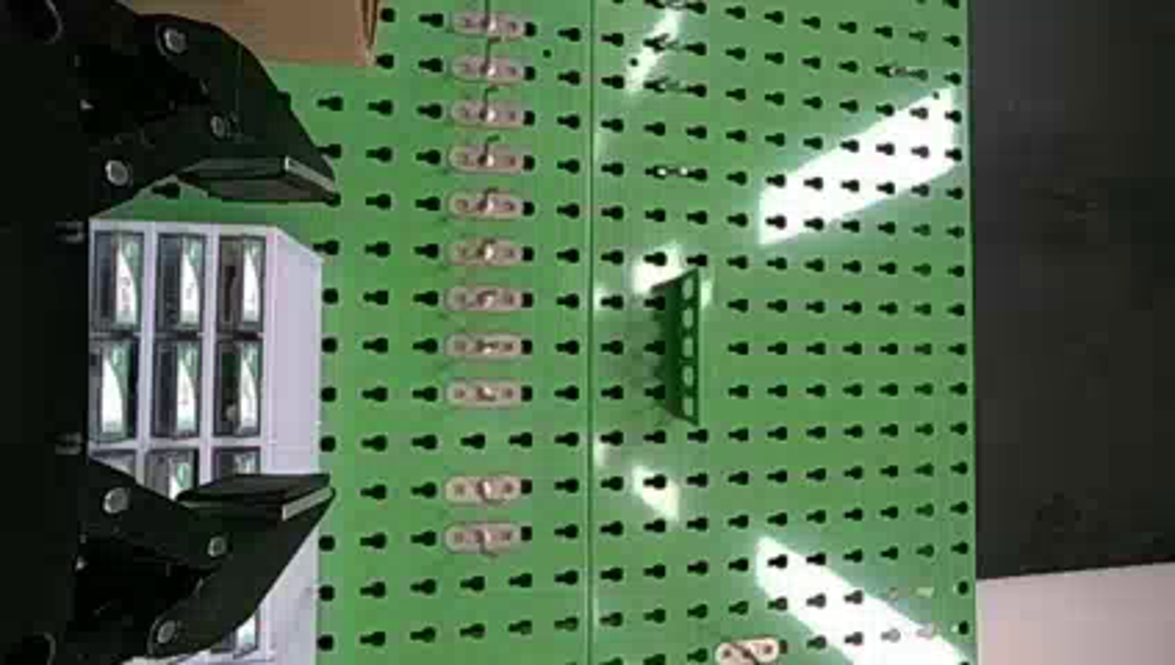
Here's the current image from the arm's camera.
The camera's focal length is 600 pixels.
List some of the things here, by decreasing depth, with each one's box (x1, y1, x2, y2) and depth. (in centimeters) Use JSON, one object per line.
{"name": "metal hook", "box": [881, 64, 928, 80], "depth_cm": 77.3}
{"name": "metal hook", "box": [646, 75, 693, 94], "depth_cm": 71.6}
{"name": "green pegboard", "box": [133, 0, 975, 665], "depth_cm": 69.7}
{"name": "metal hook", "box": [477, 477, 502, 504], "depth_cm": 64.9}

